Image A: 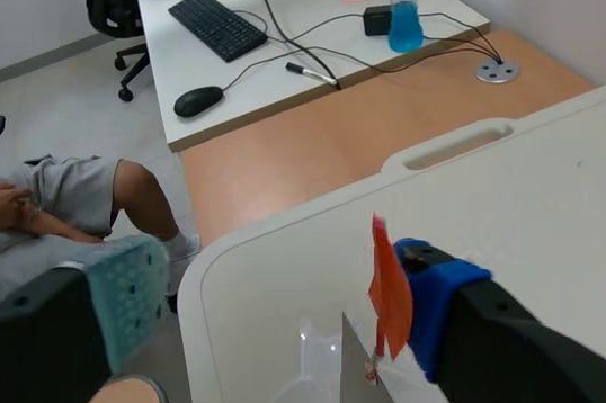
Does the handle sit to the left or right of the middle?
right
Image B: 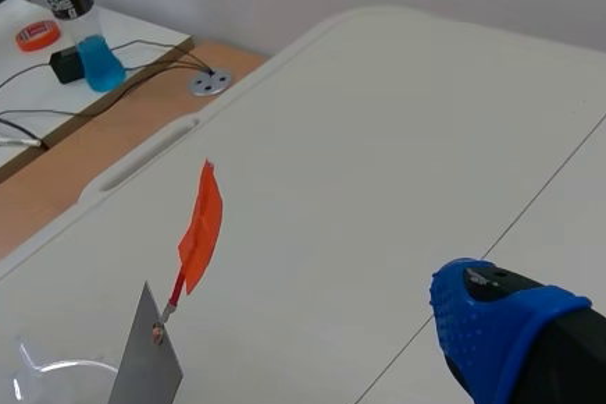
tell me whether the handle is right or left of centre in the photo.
left
